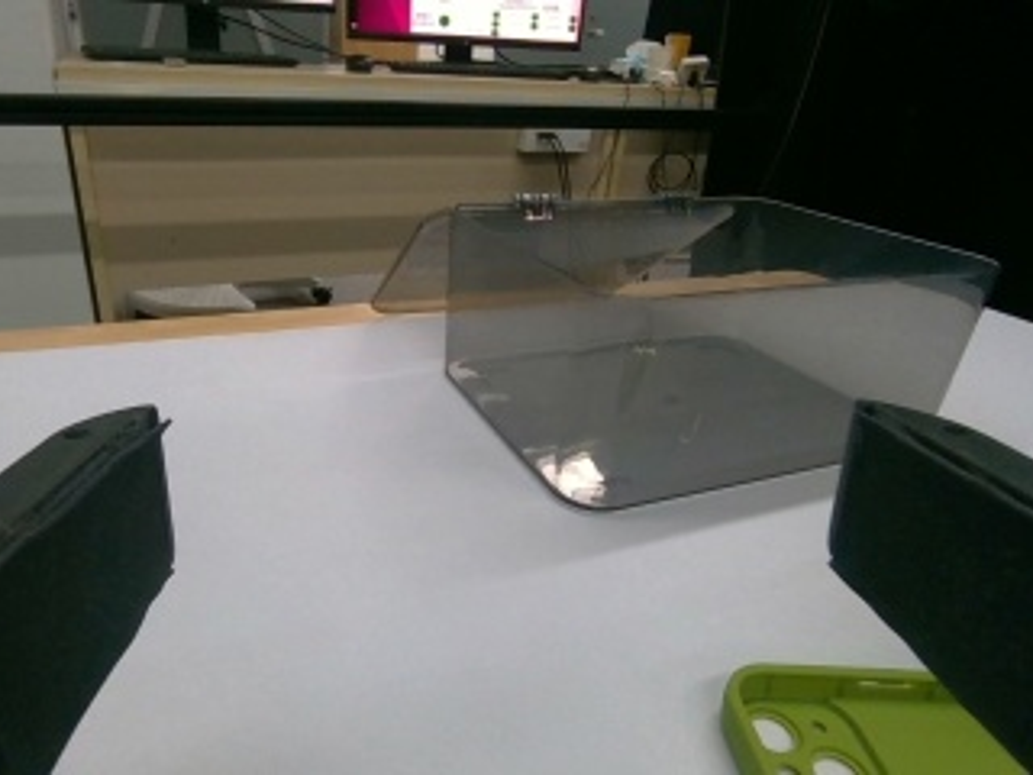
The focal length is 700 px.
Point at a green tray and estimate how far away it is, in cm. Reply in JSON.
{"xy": [811, 718], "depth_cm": 21.0}
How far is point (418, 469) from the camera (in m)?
0.328
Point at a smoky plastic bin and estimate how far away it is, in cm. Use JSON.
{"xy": [676, 330], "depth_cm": 27.2}
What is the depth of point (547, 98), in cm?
148.2
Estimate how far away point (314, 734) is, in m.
0.200
